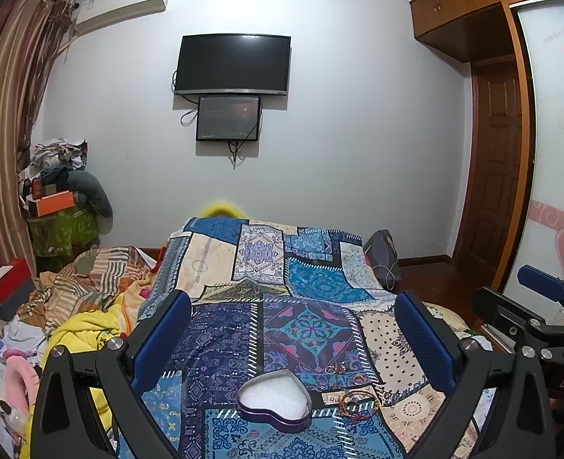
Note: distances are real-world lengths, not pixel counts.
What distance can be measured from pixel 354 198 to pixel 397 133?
622 mm

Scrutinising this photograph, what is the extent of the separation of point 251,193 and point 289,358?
134.3 centimetres

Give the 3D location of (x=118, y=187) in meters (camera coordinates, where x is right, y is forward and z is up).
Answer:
(-1.189, 1.455, 0.290)

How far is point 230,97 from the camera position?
132.8 centimetres

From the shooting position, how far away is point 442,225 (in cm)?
194.7

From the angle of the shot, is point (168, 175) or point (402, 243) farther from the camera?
point (402, 243)

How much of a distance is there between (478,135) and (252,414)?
2439 millimetres

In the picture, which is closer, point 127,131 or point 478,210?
point 127,131

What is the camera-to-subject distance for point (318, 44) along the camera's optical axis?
1.326 m

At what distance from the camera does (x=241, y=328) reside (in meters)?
0.431

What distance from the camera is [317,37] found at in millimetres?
1305

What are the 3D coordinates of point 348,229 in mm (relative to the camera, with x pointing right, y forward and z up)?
(507, 1808, 2)

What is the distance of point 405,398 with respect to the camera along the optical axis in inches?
10.97

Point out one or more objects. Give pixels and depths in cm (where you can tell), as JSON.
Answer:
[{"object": "wooden door", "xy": [493, 174], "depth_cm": 140.7}, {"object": "patchwork bedspread", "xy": [303, 285], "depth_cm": 75.5}, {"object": "TV", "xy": [232, 65], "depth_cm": 125.6}, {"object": "red-and-gold bracelet", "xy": [358, 400]}, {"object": "wardrobe", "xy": [560, 127]}, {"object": "purple heart-shaped tin", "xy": [275, 400], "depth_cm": 26.6}]

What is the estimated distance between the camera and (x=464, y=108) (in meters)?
1.592

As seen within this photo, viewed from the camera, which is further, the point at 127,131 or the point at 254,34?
the point at 127,131

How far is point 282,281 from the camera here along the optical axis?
76.2 centimetres

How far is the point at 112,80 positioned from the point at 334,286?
195.0 cm
